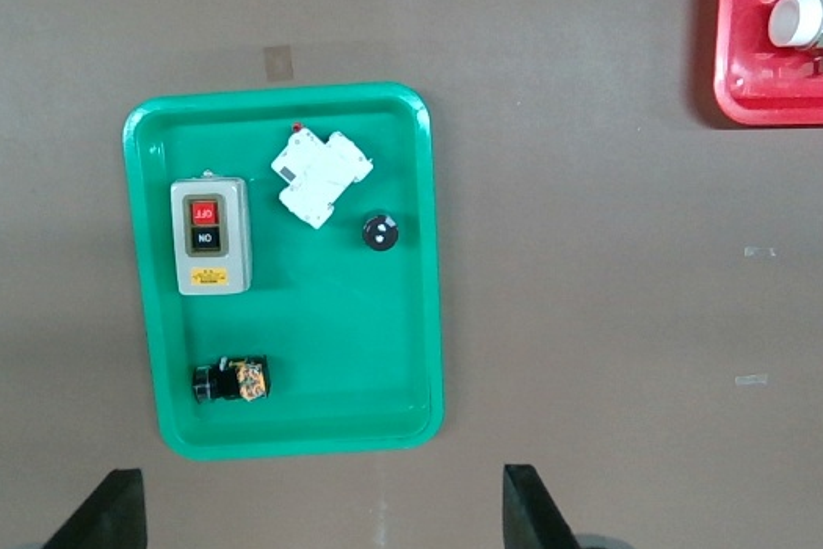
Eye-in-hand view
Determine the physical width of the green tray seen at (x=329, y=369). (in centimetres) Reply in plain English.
In reality, the green tray seen at (x=329, y=369) is 26.1 cm wide.
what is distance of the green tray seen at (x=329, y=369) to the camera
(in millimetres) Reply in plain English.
Relative to the camera, the green tray seen at (x=329, y=369) sits at a depth of 579 mm.
